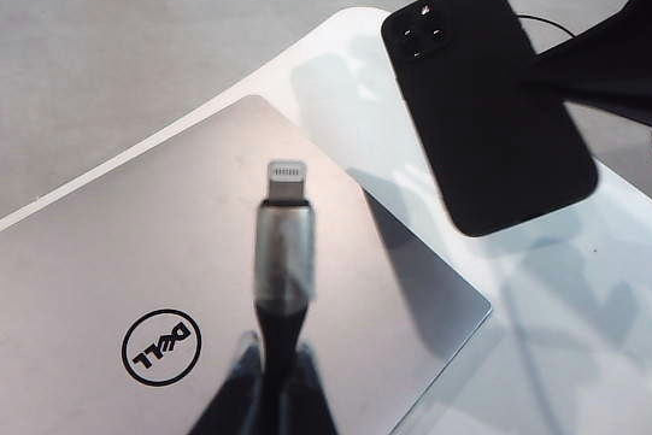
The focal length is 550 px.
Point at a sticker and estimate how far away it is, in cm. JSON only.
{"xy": [162, 344], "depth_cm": 29.0}
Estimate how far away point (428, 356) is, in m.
0.312
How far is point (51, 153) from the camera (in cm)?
115.8
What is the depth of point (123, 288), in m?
0.305
